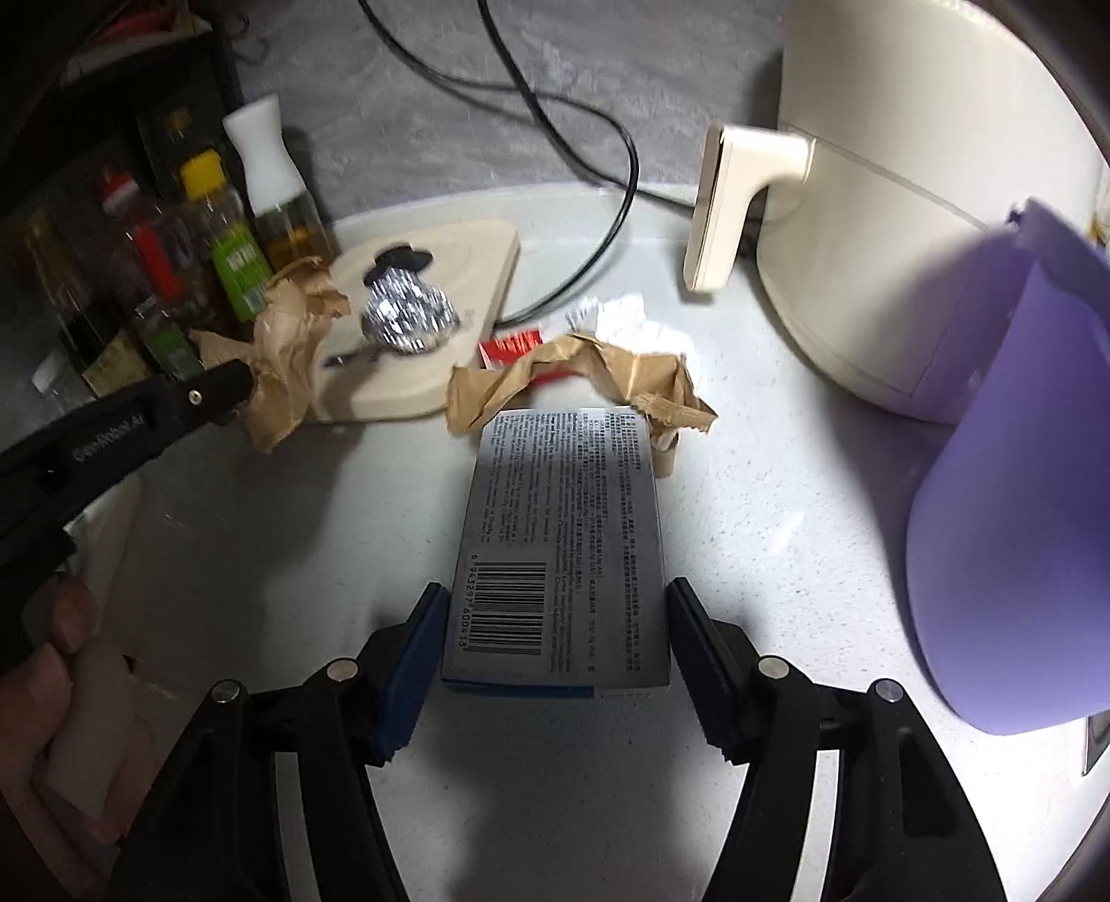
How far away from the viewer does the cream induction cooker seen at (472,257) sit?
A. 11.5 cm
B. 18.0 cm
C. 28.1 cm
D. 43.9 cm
C
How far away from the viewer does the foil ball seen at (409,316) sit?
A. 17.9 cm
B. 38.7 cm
A
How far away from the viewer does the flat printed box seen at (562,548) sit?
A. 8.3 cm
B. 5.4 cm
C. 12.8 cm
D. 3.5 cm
C
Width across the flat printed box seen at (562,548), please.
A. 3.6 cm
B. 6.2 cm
B
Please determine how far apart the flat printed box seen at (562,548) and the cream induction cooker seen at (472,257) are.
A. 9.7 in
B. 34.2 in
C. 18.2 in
A
